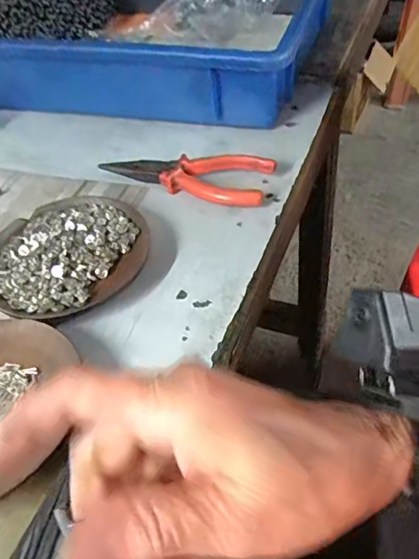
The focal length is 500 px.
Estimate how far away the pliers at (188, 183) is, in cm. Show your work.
Edges: (98, 166), (276, 166)
Actual size across the line of sight ≈ 14.5 cm
Apparent size = 276 - 98 = 178 px
Distance from the camera = focal length * actual size / apparent size = 500 * 14.5 / 178 = 40.7 cm
